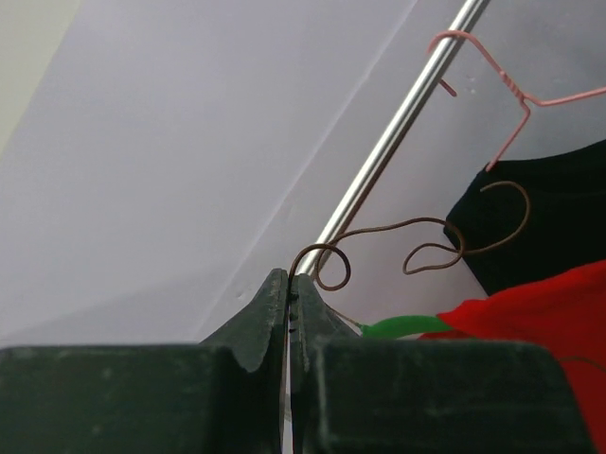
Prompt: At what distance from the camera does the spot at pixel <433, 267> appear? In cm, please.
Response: roughly 55.9cm

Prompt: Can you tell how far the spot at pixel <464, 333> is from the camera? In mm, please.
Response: roughly 315mm

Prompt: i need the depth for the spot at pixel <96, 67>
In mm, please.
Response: roughly 514mm

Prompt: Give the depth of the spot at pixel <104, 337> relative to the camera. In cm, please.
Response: roughly 56.5cm

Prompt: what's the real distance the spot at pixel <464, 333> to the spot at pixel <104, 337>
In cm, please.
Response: roughly 47.9cm

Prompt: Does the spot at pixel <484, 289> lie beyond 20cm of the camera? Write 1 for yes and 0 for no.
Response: 1

